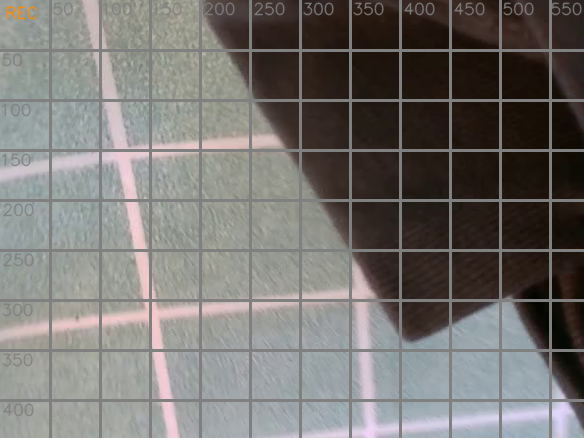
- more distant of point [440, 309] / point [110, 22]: point [110, 22]
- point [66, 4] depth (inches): 6.6
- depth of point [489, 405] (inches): 8.4
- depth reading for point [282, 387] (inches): 8.3
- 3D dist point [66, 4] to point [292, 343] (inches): 3.5
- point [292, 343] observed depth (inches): 8.0
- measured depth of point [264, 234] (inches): 7.5
